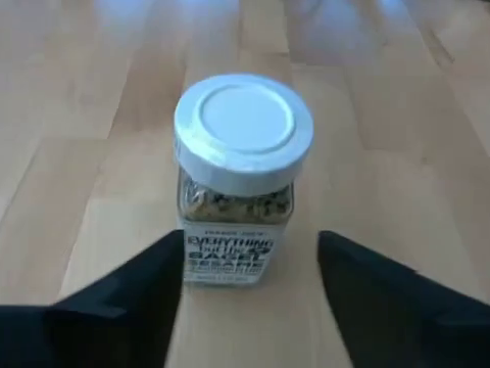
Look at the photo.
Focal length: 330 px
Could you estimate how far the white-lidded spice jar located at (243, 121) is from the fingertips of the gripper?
4.0cm.

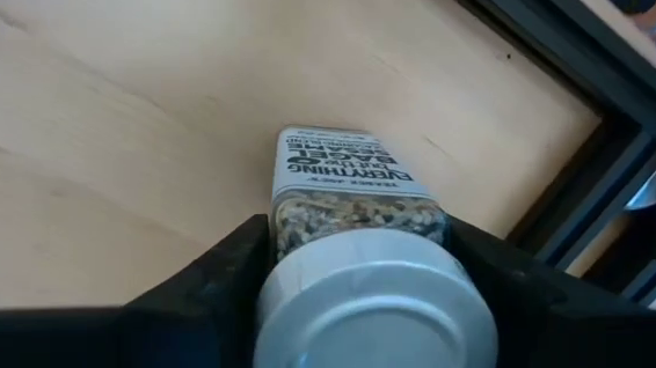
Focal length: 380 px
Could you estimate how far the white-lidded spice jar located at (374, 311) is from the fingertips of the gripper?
4.8cm.

